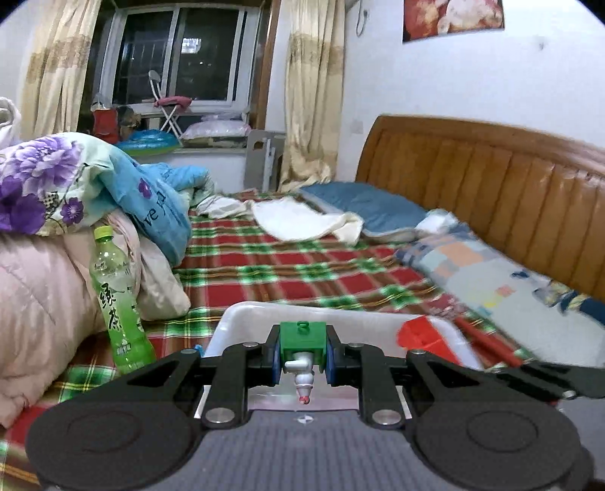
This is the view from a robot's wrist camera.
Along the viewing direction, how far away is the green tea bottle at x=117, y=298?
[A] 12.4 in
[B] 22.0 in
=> A
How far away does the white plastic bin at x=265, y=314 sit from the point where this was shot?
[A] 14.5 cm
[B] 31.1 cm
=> B
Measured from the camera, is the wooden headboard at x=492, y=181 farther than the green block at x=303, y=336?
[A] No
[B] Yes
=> B
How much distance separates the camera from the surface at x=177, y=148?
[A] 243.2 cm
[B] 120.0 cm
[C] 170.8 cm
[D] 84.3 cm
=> C
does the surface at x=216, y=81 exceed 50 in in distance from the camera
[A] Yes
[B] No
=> A
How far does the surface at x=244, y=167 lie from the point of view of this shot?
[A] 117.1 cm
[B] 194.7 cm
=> B
